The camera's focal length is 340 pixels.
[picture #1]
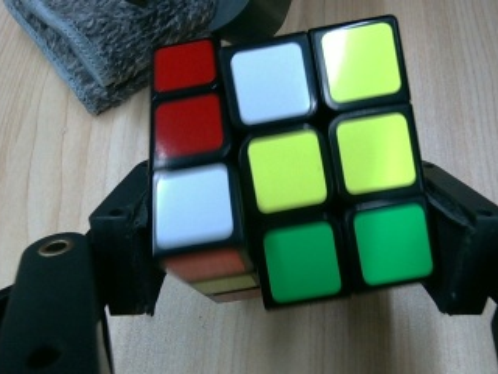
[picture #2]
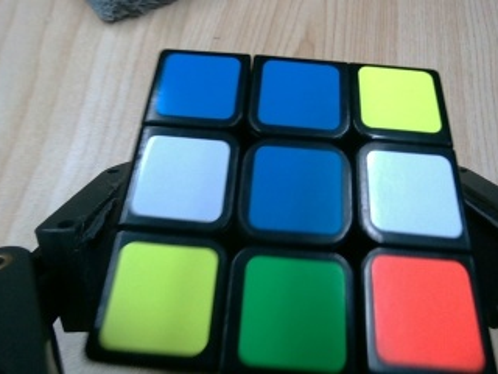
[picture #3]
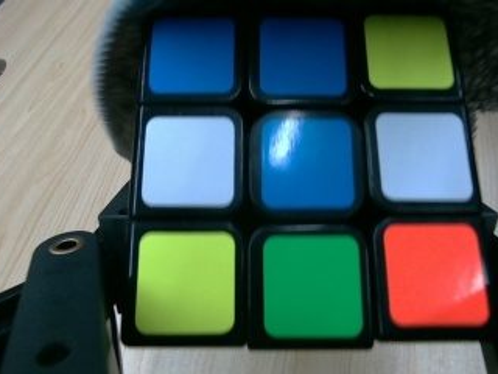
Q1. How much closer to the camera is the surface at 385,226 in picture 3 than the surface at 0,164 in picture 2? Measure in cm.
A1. 5.4 centimetres

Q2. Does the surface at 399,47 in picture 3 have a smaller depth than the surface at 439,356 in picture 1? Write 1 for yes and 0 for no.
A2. 1

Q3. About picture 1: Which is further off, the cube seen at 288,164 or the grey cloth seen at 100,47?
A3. The grey cloth

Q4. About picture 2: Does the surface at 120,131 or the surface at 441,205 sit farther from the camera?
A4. The surface at 120,131

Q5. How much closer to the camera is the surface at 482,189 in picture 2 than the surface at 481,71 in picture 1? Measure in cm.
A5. 6.6 centimetres

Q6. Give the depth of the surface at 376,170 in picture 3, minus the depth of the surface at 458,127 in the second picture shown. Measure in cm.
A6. -5.8 centimetres

